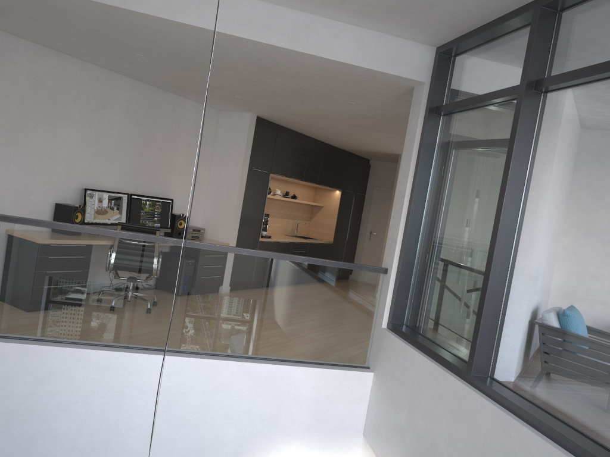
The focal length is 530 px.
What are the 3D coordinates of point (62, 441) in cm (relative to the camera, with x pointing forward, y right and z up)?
(394, -181, -159)

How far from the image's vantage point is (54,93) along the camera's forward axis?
5.72 m

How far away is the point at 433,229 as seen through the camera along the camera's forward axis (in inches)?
167

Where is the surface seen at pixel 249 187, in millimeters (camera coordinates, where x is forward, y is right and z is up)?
(8002, -844, 618)

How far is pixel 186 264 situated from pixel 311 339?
1.22 meters

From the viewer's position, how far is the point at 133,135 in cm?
672

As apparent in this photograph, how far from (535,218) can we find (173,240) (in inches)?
101

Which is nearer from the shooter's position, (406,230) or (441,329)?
(441,329)

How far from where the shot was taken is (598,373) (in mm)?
2526

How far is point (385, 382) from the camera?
4293 millimetres

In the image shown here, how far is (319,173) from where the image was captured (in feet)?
32.1

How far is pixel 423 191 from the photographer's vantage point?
4431mm

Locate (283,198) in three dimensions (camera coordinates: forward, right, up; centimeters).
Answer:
(949, -39, 54)

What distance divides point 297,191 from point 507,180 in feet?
23.9

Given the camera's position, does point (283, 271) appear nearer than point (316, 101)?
Yes

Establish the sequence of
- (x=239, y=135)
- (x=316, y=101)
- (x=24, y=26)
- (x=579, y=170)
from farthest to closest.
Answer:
(x=239, y=135)
(x=316, y=101)
(x=24, y=26)
(x=579, y=170)

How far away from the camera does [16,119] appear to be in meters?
5.42

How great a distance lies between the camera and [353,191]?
440 inches

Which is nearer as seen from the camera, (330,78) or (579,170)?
(579,170)

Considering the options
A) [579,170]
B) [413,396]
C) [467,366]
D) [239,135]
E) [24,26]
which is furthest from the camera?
[239,135]

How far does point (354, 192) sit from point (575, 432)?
880 centimetres

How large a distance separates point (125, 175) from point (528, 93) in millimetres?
5063

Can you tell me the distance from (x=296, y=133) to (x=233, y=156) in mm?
1539
